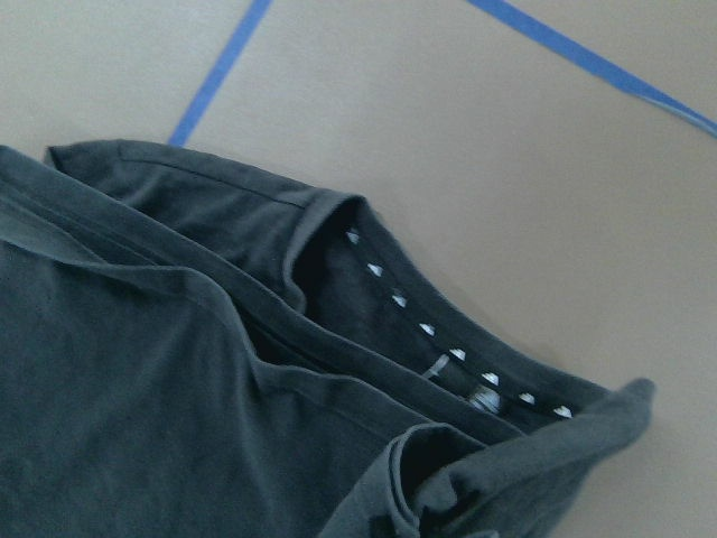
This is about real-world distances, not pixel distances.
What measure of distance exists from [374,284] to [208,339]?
3.75 inches

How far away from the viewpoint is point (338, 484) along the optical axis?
0.266 metres

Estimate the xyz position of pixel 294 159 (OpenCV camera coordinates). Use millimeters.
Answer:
(-36, -59, 284)

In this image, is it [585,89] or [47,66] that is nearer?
[585,89]

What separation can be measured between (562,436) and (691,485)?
0.087 metres

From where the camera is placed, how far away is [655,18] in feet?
0.856

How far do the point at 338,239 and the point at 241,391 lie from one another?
3.77 inches

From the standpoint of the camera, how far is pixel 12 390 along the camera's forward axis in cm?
29.0

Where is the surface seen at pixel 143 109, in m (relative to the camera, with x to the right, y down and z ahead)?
(-0.123, -0.090, 0.296)

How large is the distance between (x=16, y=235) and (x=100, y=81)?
10.1cm

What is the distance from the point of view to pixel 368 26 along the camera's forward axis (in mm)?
281

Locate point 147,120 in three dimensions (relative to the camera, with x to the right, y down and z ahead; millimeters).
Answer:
(-121, -84, 295)

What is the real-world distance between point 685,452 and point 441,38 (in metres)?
0.241

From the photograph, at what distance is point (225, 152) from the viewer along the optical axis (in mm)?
288

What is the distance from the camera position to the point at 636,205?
0.259 m

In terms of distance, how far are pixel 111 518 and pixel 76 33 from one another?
0.276 meters

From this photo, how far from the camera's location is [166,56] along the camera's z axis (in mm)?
296

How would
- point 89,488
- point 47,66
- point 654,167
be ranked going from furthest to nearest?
1. point 47,66
2. point 89,488
3. point 654,167

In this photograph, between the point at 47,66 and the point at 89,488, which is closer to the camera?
the point at 89,488

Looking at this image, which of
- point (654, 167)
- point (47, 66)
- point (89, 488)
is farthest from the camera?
point (47, 66)

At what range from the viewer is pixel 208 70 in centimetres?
29.2

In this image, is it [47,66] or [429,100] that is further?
[47,66]

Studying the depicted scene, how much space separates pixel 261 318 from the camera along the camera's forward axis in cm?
27.1
